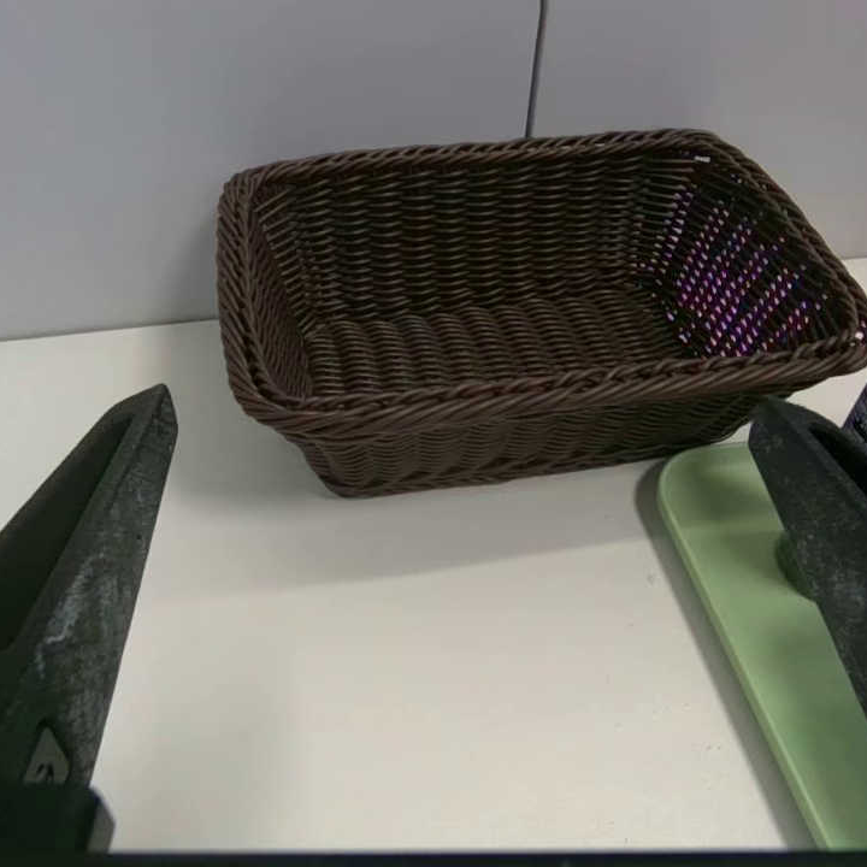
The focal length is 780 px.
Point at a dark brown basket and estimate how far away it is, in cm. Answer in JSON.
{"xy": [523, 308], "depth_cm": 49.5}
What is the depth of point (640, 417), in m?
0.370
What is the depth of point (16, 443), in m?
0.437
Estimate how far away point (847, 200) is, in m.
0.514
